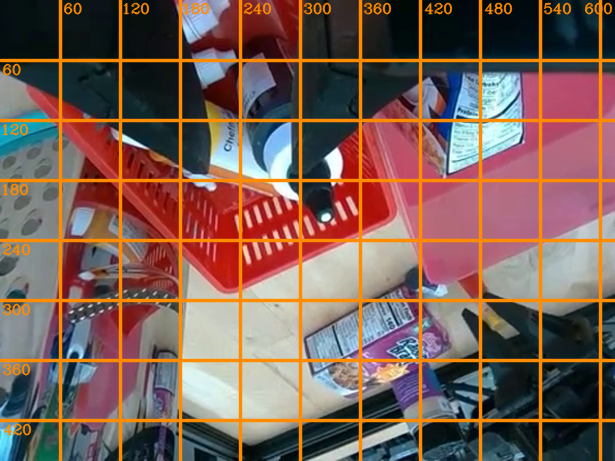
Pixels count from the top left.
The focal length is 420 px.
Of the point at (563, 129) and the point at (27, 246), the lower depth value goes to the point at (27, 246).
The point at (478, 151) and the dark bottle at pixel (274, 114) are 9.5 cm apart.
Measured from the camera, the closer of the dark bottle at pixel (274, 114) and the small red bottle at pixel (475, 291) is the dark bottle.
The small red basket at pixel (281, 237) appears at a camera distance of 24.6 cm.
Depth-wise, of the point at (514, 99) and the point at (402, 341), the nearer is the point at (514, 99).
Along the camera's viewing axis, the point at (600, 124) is 29.2 cm out.
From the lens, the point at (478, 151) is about 18.4 cm away.
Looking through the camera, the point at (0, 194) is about 17.1 cm away.
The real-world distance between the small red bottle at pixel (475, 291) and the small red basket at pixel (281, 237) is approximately 20.9 cm.
